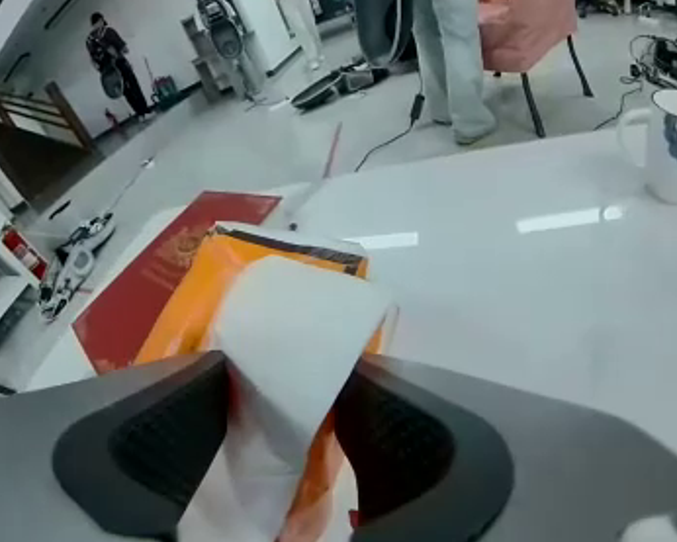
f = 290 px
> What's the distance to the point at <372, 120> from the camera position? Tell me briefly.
About 1.49 metres.
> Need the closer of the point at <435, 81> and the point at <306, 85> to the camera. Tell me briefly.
The point at <435, 81>, I think.
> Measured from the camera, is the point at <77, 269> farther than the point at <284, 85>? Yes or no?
No
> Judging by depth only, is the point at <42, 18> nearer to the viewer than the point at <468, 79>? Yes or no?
No
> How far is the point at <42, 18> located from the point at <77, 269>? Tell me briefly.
Around 5.10 metres.
